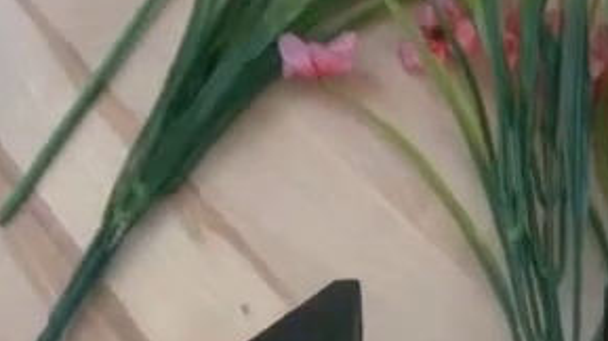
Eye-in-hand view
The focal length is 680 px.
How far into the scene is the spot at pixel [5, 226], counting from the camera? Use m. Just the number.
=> 0.289
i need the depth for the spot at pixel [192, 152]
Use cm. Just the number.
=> 26.4
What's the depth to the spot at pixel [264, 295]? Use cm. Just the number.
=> 24.1
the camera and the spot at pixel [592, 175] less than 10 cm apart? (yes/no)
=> no
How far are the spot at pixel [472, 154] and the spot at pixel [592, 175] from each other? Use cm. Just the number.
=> 4.2
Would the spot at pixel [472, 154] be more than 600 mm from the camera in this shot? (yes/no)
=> no
